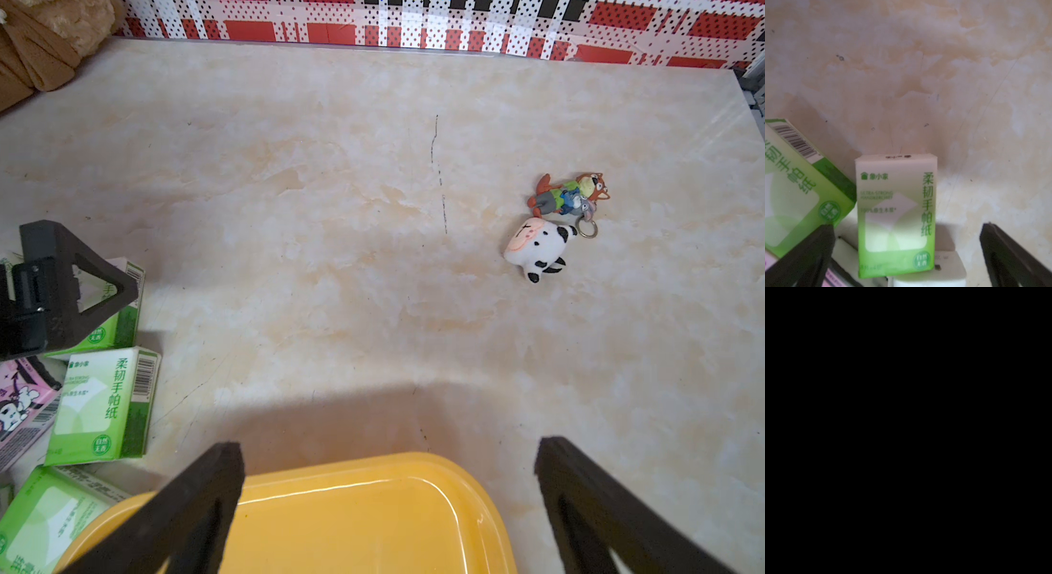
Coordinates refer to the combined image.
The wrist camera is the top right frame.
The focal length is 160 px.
### sideways and vertical correction to aim the gripper at the tilted green pack at (774, 186)?
Left 0.073 m / up 0.028 m.

### Along the gripper's pointing direction, how far is the fingertip plane from the tilted green pack at (774, 186)?
0.006 m.

